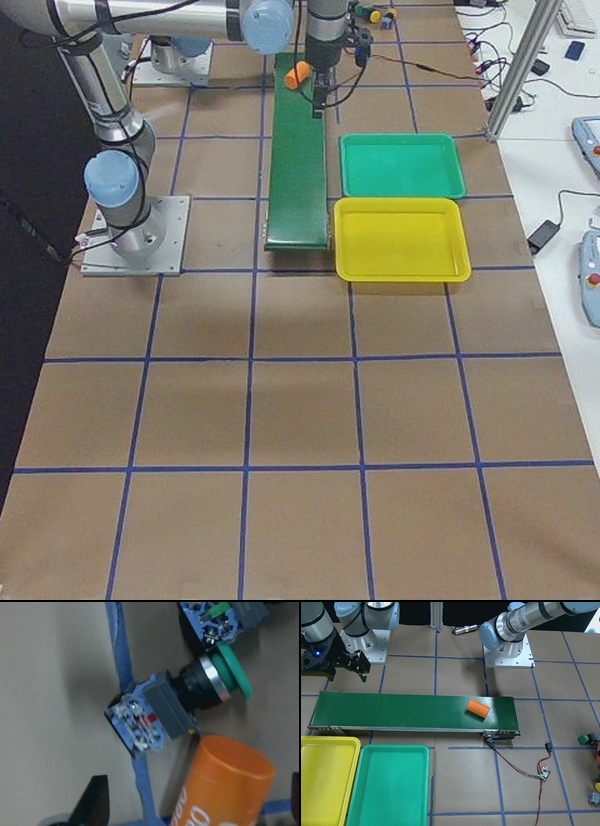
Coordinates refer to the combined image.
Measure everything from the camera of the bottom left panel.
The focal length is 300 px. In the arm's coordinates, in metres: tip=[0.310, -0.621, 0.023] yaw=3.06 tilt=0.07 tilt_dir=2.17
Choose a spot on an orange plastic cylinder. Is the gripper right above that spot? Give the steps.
Orange plastic cylinder: pixel (223, 781)
Where the gripper would land: (195, 774)
Offset right in the picture ≈ 0.014 m
Offset up in the picture ≈ 0.000 m
Picture right, in the arm's axes = (cos(yaw), sin(yaw)) = (cos(3.06), sin(3.06)) = (-0.997, 0.082)
Picture up, in the arm's axes = (-sin(yaw), cos(yaw)) = (-0.082, -0.997)
Move = offset right * picture right + offset up * picture up = 0.014 * (-0.997, 0.082) + 0.000 * (-0.082, -0.997) = (-0.014, 0.001) m
Target = tip + move = (0.310, -0.621) + (-0.014, 0.001) = (0.296, -0.620) m
Distance to move = sqrt((-0.014)^2 + 0.001^2) = 0.014 m
Lined up (within 0.02 m)? 0.014 < 0.02, so yes
